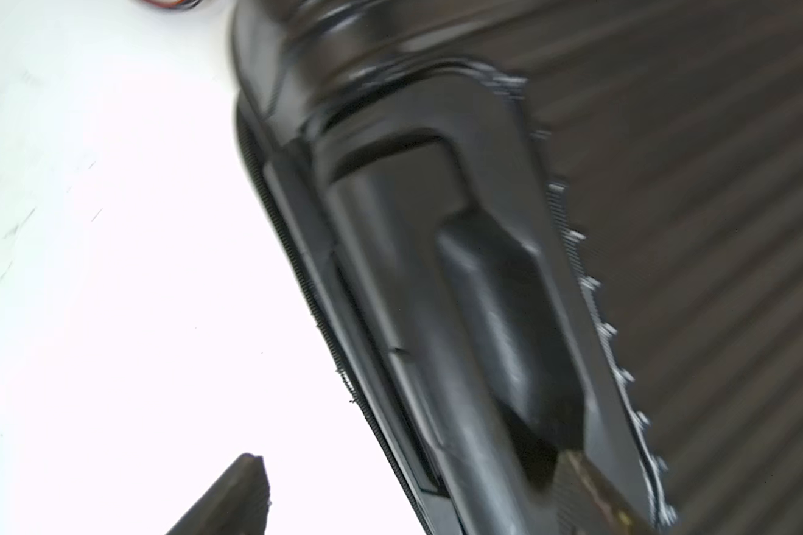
<question>The suitcase at pixel <716, 195> — how far ahead of the fingertips along the approach axis (centimeters)? Reply in plain English.</question>
<answer>Estimated 10.0 centimetres.</answer>
<question>Tell me the horizontal and vertical moves to align the end effector with the suitcase at pixel <716, 195>. Give it in centimeters. Reply in plain English.</question>
<answer>12.9 centimetres to the right and 2.6 centimetres up in the gripper's frame.</answer>
